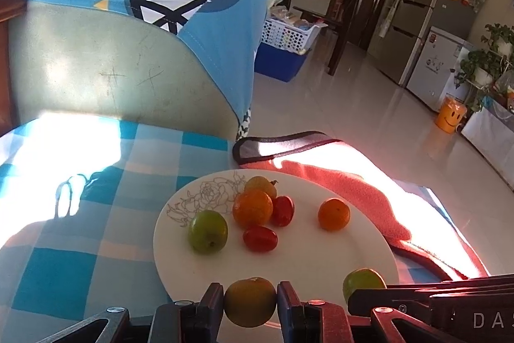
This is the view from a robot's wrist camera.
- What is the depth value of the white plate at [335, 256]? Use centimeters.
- Depth: 25.9 centimeters.
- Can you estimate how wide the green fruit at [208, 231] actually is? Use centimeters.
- 2.9 centimeters or so.
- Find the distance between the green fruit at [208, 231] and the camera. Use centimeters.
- Roughly 22.0 centimeters from the viewpoint.
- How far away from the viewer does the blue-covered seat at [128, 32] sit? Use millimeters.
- Around 278 millimeters.
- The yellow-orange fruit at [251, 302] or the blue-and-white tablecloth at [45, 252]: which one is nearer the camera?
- The yellow-orange fruit is the nearer one.
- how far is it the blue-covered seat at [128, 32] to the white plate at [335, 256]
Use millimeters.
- About 316 millimeters apart.
